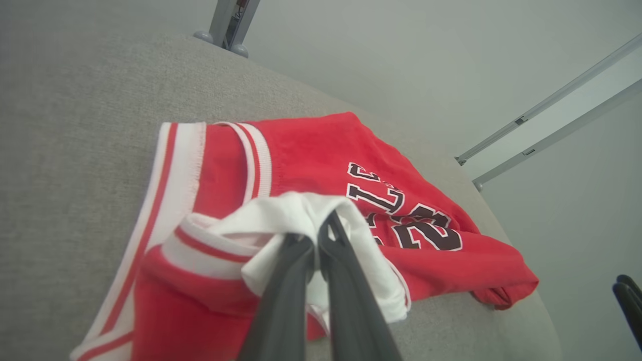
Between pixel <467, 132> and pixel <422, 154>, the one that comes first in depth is pixel <422, 154>.
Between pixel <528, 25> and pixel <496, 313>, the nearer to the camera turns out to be pixel <496, 313>.
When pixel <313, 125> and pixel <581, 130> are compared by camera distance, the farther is pixel <581, 130>.
